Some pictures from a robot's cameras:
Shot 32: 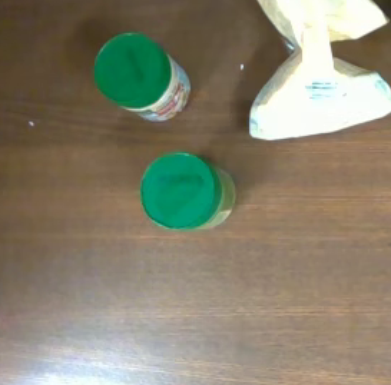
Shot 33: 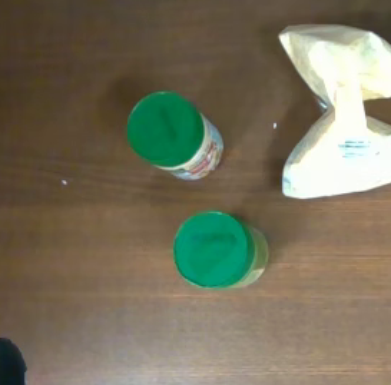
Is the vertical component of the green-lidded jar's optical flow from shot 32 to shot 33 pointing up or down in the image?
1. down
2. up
1
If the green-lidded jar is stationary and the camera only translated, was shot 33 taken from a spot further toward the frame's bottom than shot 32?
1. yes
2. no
2
